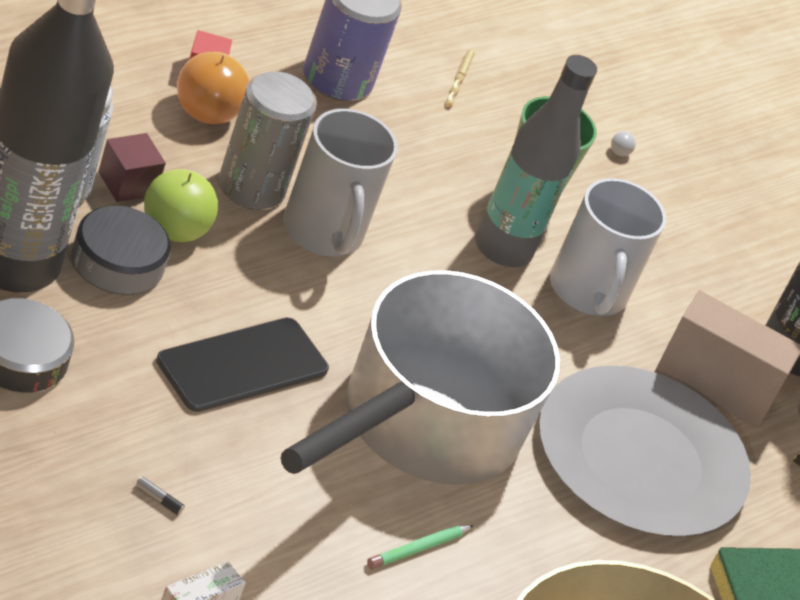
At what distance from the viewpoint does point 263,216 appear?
2.44 meters

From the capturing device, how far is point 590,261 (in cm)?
243.0

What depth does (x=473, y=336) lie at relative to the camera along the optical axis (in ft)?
7.74

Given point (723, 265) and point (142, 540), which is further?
point (723, 265)

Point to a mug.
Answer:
[339, 182]

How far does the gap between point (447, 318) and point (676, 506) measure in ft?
0.87

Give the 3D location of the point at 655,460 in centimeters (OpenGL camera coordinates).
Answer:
(23.1, -14.5, -235.0)

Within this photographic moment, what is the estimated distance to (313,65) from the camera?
257.5 centimetres

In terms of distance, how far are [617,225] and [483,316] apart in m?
0.22

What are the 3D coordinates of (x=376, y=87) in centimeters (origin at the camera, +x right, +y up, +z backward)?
(-2.4, 21.4, -262.0)

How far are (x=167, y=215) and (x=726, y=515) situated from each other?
0.57 meters

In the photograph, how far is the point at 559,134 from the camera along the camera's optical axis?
7.811ft

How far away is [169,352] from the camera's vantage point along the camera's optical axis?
2269 mm

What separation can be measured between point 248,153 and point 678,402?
458 millimetres

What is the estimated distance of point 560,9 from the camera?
9.189ft

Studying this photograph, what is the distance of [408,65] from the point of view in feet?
8.72

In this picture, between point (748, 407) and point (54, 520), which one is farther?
point (748, 407)

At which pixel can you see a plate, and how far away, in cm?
(645, 450), 235.6 cm

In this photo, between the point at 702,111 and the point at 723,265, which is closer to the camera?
the point at 723,265
